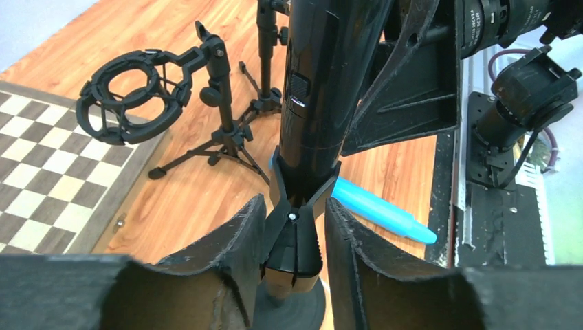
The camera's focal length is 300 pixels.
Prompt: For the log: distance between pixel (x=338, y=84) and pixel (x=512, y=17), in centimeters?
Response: 19 centimeters.

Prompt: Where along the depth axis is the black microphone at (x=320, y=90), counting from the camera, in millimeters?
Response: 121 millimeters.

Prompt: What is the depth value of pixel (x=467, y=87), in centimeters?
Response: 56 centimeters.

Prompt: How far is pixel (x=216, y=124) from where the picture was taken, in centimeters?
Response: 46 centimeters.

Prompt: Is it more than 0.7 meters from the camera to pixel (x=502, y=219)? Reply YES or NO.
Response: NO.

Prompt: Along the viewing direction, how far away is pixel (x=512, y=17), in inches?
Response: 9 inches.

